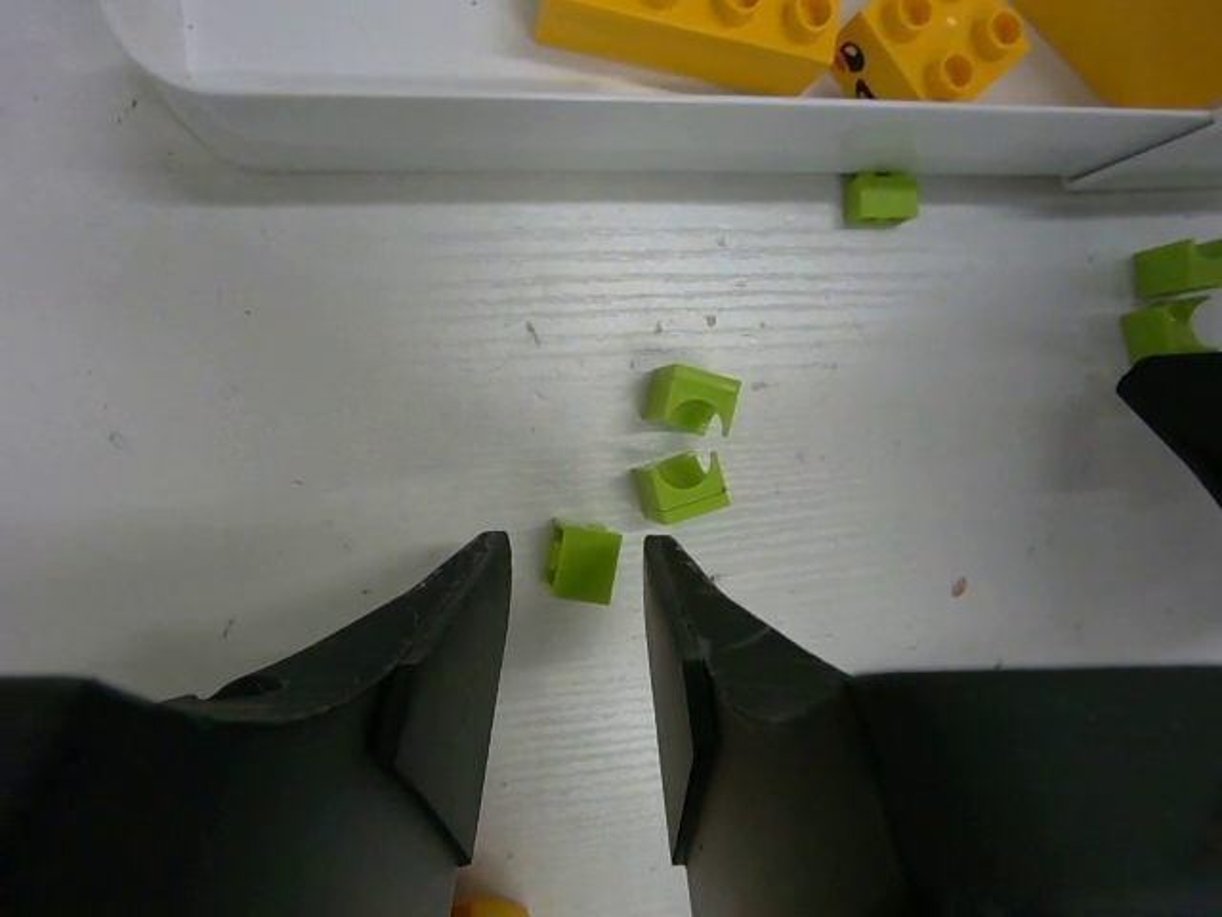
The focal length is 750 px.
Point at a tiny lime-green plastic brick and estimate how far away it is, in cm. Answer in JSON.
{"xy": [690, 396], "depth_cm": 16.3}
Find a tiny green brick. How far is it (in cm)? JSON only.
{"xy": [583, 554], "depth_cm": 16.7}
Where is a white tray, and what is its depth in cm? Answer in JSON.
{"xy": [405, 71], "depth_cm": 16.0}
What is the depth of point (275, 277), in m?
0.158
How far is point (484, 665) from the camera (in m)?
0.123
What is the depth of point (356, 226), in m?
0.161
